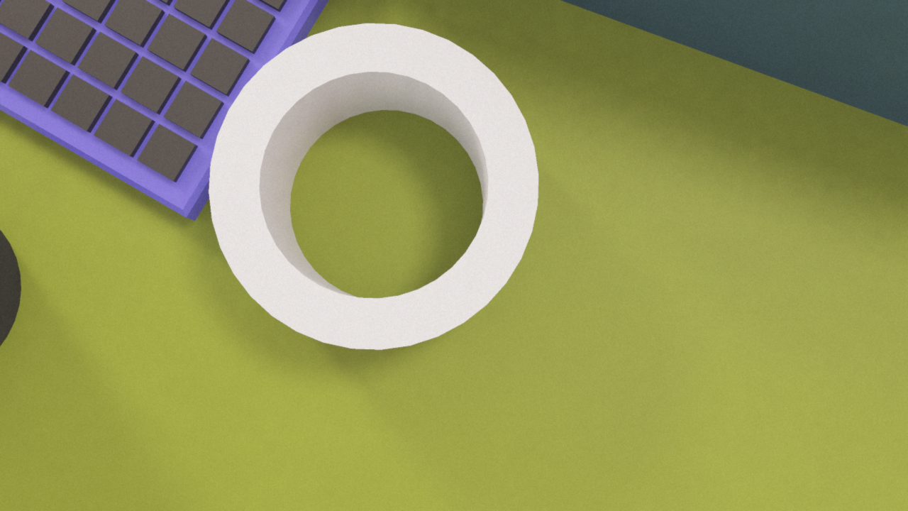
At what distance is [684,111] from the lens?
305mm

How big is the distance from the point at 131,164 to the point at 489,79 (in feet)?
0.46

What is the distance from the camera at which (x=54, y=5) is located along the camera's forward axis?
294 millimetres

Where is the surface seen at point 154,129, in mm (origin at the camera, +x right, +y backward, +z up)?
(-113, -291, 48)

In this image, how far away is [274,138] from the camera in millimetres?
260

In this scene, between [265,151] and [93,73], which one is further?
[93,73]

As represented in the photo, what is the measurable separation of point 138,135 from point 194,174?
25 mm

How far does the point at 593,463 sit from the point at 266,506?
0.13 metres

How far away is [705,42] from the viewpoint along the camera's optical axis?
0.979 ft

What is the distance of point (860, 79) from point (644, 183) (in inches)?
3.35

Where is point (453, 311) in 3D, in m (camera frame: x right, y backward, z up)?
(0.000, -0.251, -0.018)

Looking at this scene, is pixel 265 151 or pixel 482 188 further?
pixel 482 188

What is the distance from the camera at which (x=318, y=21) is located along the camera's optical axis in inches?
12.14

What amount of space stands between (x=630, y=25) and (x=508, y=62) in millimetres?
51

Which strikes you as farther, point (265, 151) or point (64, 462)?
point (64, 462)

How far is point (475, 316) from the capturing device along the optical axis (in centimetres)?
29.9

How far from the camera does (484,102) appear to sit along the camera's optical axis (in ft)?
0.84

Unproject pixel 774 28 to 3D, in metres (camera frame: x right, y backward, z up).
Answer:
(0.112, -0.270, 0.079)

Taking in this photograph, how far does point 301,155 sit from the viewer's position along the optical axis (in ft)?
0.98

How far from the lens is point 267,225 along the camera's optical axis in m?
0.26

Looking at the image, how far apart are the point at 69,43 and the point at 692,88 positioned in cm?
24.1
